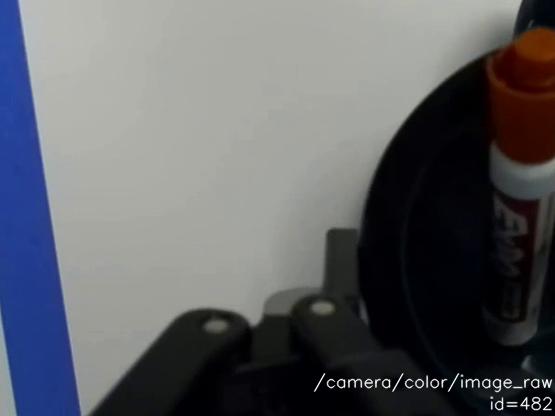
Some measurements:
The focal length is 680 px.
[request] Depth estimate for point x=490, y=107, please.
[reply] It's about 14.2 centimeters away.
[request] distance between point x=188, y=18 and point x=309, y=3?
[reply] The distance is about 4.3 centimeters.
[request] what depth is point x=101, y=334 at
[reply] Its depth is about 25.4 centimeters.
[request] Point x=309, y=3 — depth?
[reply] 23.8 centimeters from the camera.
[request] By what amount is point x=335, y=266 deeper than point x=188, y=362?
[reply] The gap is 3.5 centimeters.
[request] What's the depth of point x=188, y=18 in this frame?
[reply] It's about 24.3 centimeters away.
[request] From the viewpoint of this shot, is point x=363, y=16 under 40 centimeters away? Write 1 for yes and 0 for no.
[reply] 1
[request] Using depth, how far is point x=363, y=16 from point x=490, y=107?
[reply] It's about 10.6 centimeters.
